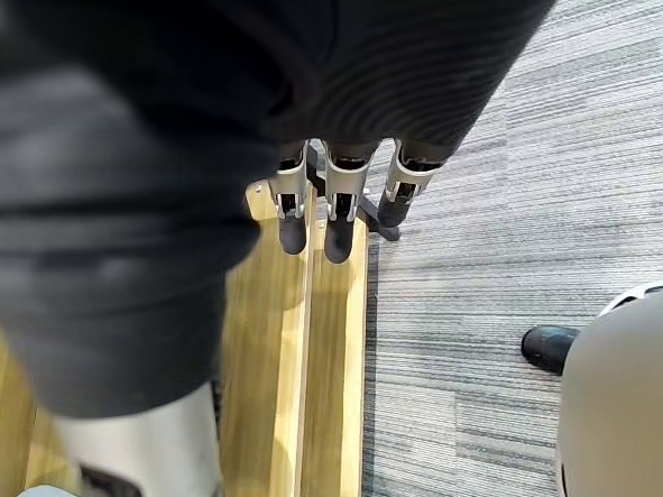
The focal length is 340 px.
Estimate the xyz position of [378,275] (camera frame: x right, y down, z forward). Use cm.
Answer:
(8.9, 5.3, 64.9)

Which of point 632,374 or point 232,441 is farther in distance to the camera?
point 232,441

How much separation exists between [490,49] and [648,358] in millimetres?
167

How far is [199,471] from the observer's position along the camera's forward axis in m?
0.059

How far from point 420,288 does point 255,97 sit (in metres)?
0.587

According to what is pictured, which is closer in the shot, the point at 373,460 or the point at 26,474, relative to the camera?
the point at 26,474

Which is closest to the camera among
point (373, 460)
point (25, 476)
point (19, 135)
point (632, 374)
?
point (19, 135)

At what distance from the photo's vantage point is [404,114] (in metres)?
0.073

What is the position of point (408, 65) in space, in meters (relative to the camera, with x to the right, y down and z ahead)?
(0.013, -0.031, 0.059)

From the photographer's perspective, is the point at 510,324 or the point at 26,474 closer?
the point at 26,474

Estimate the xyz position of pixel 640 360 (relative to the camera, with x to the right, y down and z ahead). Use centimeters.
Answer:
(13.9, 5.1, 15.4)

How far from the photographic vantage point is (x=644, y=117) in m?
0.511

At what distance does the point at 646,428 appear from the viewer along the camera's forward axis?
13.8 centimetres

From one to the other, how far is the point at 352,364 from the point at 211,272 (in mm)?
521

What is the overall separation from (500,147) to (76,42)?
2.149 ft

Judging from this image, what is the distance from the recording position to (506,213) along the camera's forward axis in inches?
22.21

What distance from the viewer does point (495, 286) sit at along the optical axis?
1.798 feet

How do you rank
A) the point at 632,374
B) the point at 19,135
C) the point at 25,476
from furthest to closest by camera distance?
the point at 25,476, the point at 632,374, the point at 19,135

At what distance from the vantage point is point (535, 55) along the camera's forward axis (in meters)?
0.604

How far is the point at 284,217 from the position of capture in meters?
0.150

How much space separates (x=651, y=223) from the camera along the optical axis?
0.477 metres

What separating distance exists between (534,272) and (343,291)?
29.2cm

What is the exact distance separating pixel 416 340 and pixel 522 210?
10.64 inches
